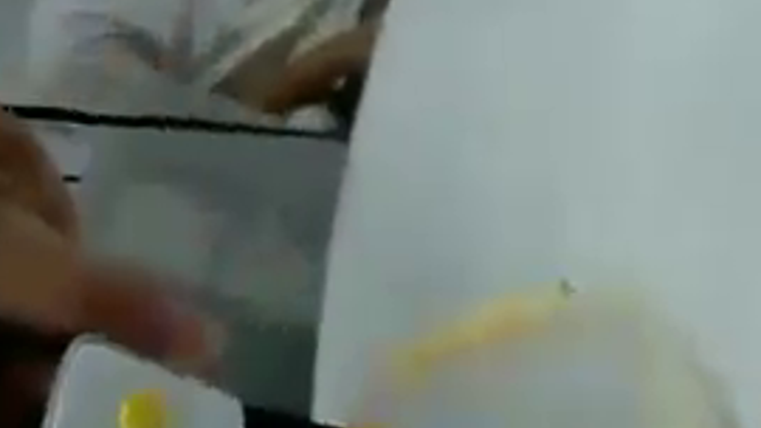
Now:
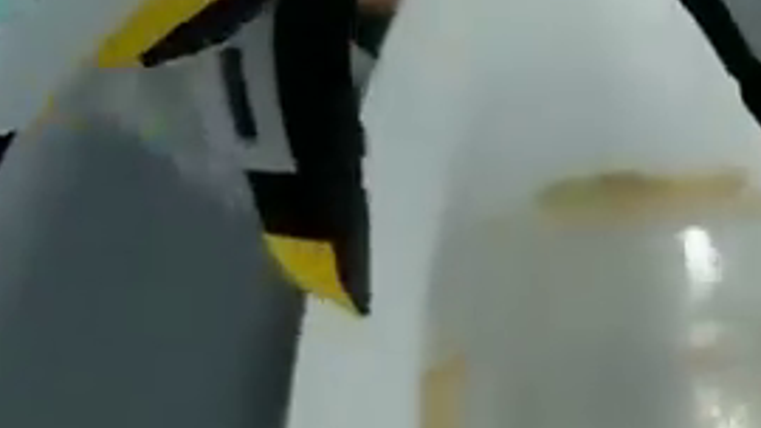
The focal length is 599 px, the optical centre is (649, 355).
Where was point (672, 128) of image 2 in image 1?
[614, 170]
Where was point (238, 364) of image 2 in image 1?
out of view
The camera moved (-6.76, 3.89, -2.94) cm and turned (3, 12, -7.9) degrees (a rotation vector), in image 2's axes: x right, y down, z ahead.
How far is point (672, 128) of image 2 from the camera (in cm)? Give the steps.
Match in image 1: (614, 170)
Lens distortion: too large to triangulate
Depth ≈ 27.5 cm
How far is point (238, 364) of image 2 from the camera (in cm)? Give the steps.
Match in image 1: out of view, so can't triangulate
Depth ≈ 24.9 cm
